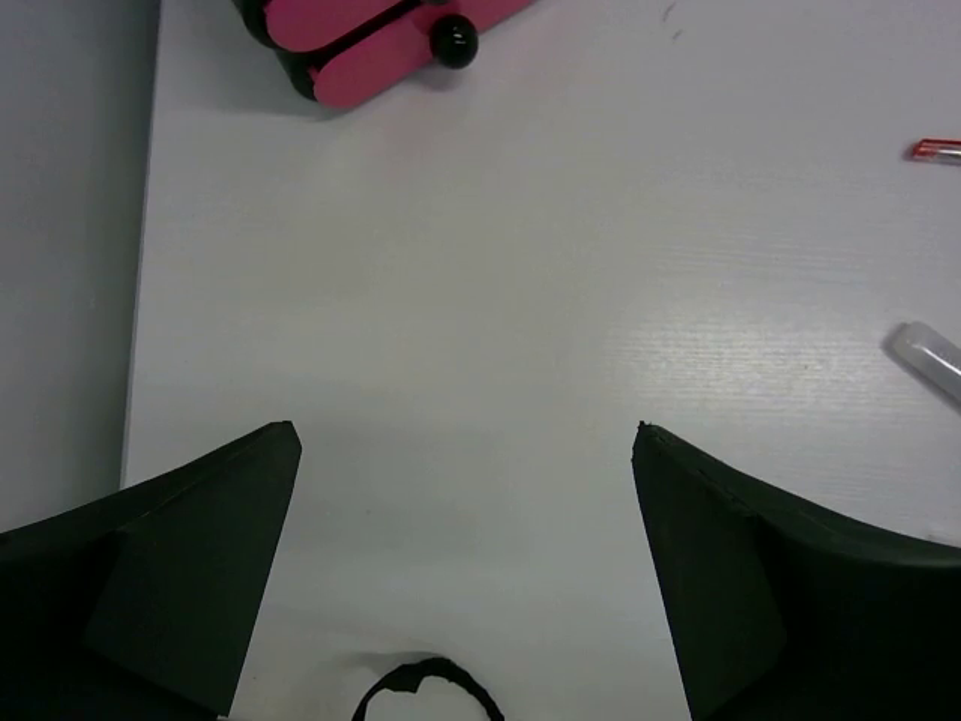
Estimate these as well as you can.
The approach depth from the fingertips to the black knob near (455, 38) is about 0.287 m.
Lining my fingers up with the black knob near (455, 38) takes a sideways move of 0.009 m left.
